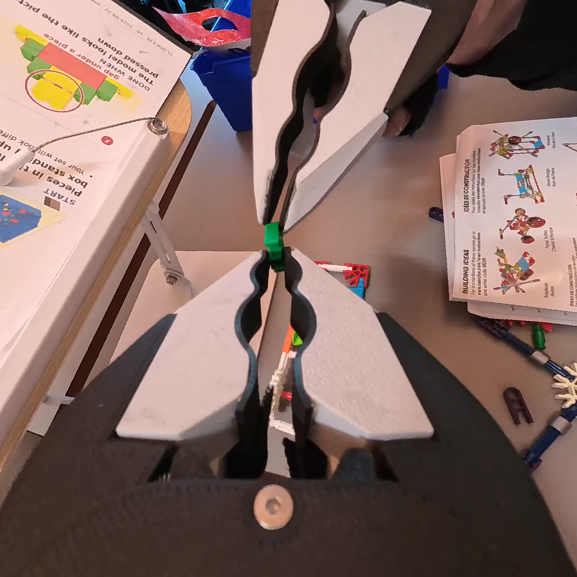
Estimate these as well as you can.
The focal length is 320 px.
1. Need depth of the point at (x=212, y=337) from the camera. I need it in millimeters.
roughly 86 millimeters
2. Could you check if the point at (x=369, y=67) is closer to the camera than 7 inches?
yes
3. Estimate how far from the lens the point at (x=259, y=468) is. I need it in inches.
roughly 10.1 inches
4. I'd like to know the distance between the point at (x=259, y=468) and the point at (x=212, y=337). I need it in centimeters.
roughly 21.4 centimeters
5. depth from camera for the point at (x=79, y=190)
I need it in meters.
roughly 0.184 meters
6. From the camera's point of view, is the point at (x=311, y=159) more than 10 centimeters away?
yes
